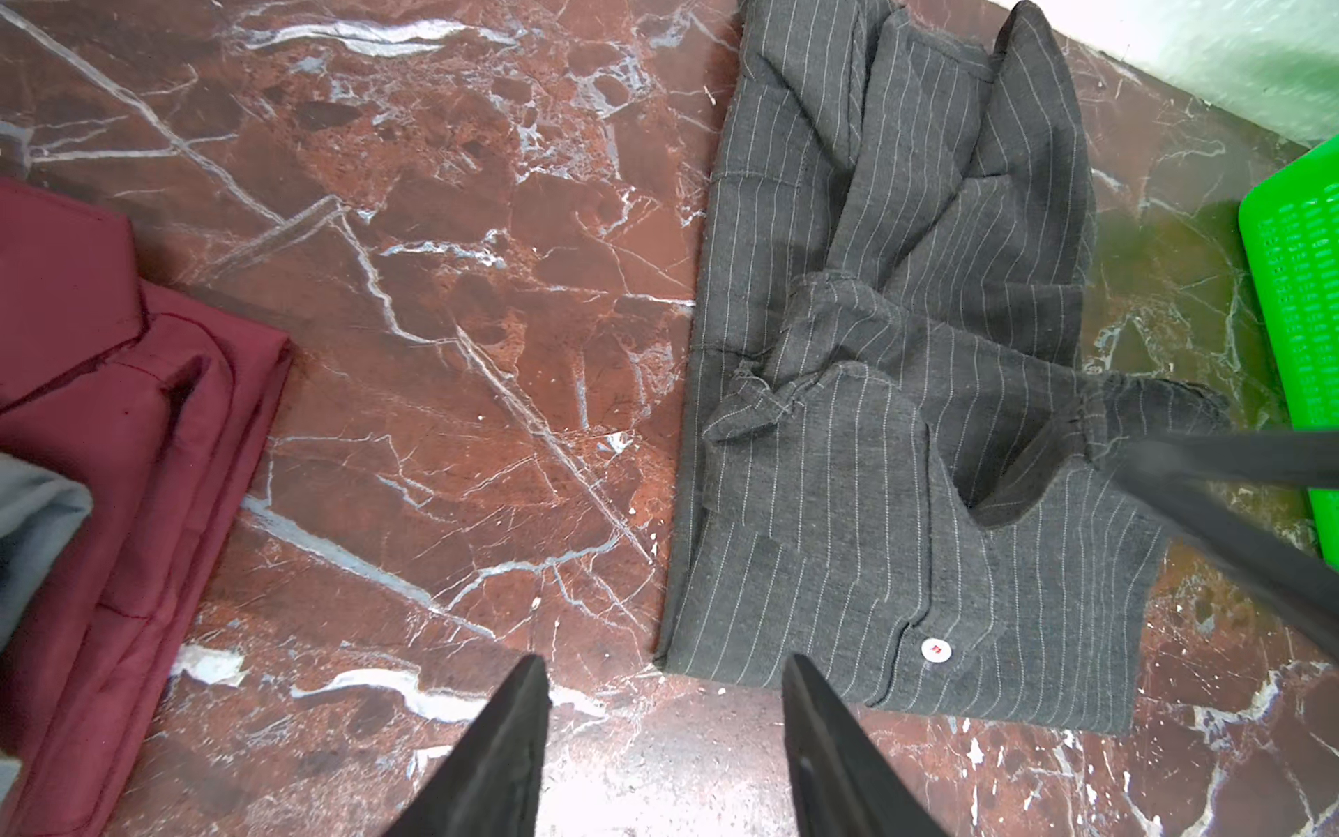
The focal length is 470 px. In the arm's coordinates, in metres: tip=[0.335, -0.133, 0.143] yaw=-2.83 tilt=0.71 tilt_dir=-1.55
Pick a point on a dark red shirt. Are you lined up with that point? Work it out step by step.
Dark red shirt: pixel (109, 434)
Where the gripper would land if lowered straight down: (591, 594)
Gap right in the picture ≈ -0.172 m
Gap up in the picture ≈ 0.060 m
Picture right, in the arm's axes = (cos(yaw), sin(yaw)) = (cos(-2.83), sin(-2.83)) = (-0.952, -0.307)
Picture up, in the arm's axes = (-sin(yaw), cos(yaw)) = (0.307, -0.952)
Move = gap right * picture right + gap up * picture up = -0.172 * (-0.952, -0.307) + 0.060 * (0.307, -0.952) = (0.182, -0.004) m
Target = tip + move = (0.335, -0.133) + (0.182, -0.004) = (0.517, -0.137) m
Length of the move = sqrt(0.182^2 + (-0.004)^2) = 0.182 m
Lined up (within 0.02 m)? 0.182 >= 0.02, so no
